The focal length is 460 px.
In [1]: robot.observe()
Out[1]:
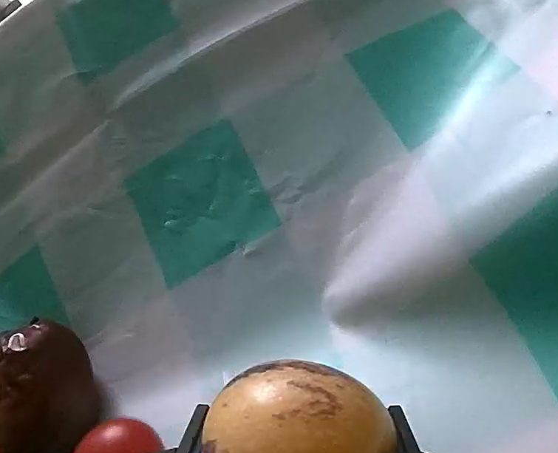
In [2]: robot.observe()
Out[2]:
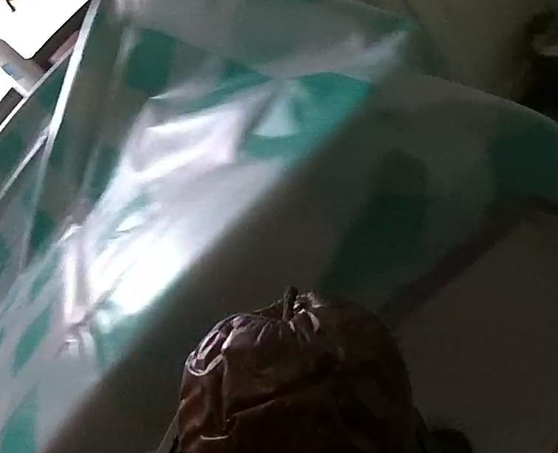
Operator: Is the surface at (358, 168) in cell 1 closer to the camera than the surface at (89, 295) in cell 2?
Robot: Yes.
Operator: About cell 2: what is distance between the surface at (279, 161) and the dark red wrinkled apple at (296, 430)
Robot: 136 millimeters.
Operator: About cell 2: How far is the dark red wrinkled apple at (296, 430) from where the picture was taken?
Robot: 77 millimeters.
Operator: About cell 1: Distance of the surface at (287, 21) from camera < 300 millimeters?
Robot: Yes.
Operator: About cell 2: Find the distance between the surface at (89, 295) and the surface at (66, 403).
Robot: 77 millimeters.
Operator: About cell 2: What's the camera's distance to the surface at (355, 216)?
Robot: 195 millimeters.
